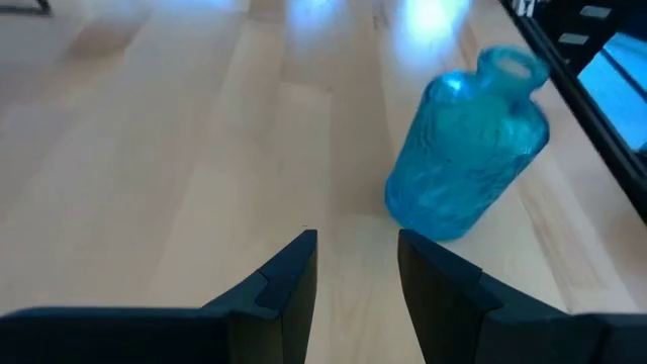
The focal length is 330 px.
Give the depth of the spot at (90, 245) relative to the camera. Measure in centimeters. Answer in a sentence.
In camera coordinates, the spot at (90, 245) has a depth of 17.8 cm.
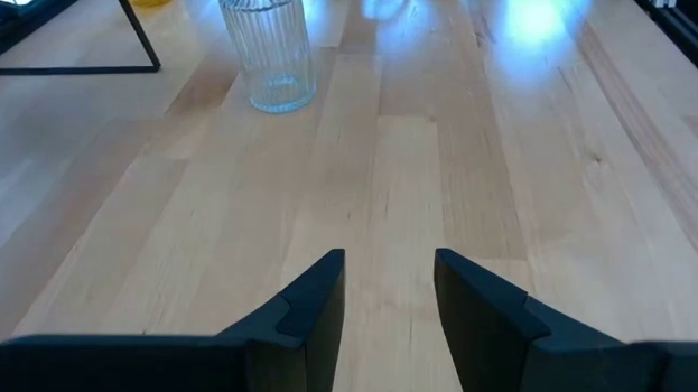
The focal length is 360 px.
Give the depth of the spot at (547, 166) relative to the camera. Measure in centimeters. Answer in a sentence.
In camera coordinates, the spot at (547, 166) has a depth of 24.8 cm.
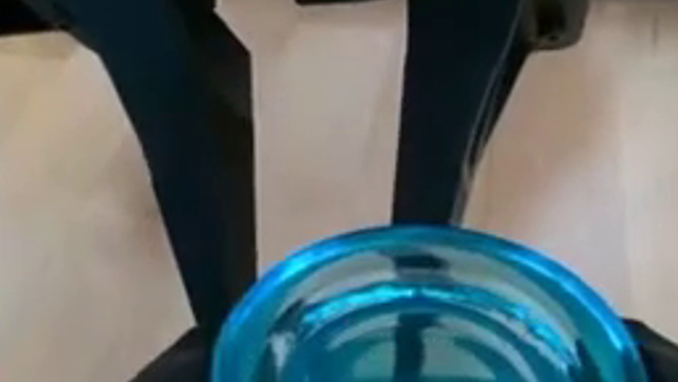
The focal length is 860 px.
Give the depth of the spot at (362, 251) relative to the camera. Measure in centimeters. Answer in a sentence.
In camera coordinates, the spot at (362, 251) has a depth of 10.5 cm.
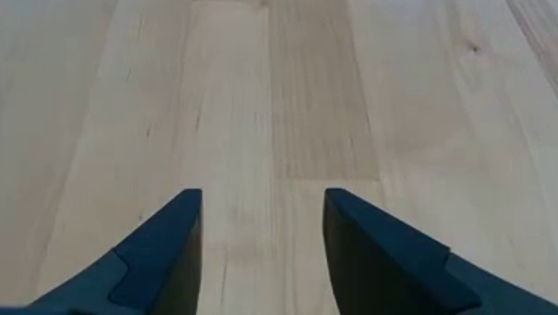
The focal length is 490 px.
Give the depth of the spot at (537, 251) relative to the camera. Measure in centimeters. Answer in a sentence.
In camera coordinates, the spot at (537, 251) has a depth of 20.7 cm.
